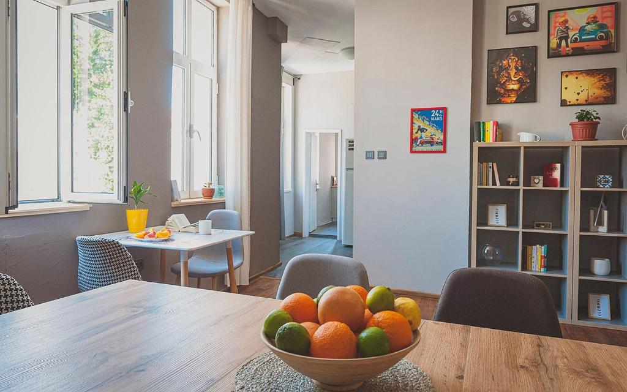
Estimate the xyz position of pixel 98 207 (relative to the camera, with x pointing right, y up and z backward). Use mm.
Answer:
(-1455, -81, -2871)

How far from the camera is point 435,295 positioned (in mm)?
3930

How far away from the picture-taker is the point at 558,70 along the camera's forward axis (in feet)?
11.8

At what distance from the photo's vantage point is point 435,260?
12.9 feet

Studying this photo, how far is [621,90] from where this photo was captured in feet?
11.3

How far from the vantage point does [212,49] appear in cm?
443

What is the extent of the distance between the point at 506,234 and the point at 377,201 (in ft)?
3.91

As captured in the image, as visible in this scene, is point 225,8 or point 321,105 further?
point 321,105

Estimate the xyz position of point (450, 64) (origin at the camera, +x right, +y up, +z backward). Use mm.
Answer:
(1246, 1196, -3848)

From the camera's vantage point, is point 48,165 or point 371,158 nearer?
point 48,165

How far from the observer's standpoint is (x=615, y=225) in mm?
3492

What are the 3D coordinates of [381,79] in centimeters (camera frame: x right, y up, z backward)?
(66, 112, -409)

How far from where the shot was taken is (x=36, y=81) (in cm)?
271

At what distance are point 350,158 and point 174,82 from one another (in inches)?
150

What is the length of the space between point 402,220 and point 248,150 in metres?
1.65

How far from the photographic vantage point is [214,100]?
4445 mm

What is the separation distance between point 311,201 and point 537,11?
5417 millimetres

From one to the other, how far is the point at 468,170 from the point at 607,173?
1.08m

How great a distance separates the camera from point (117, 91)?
274 centimetres

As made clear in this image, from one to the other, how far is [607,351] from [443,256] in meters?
2.91

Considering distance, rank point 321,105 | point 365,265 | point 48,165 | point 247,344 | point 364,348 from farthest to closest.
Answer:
point 321,105, point 365,265, point 48,165, point 247,344, point 364,348

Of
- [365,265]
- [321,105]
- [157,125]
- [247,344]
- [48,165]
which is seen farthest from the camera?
[321,105]

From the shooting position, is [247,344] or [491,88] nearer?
[247,344]
